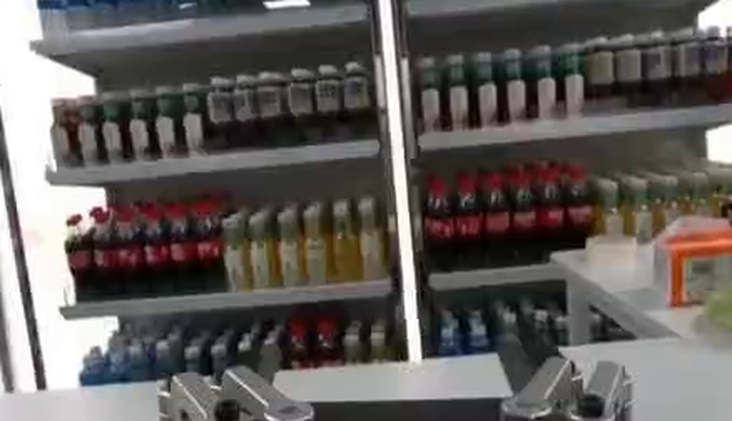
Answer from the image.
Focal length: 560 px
1. camera to pixel (657, 314) longer than camera to pixel (645, 54)? (Y/N)
N
2. what is distance of pixel (92, 12) to the camera
[metres] Number only.
1.51
3. Can you tell how far pixel (79, 248) is from the camera in metres? Number only.
1.50
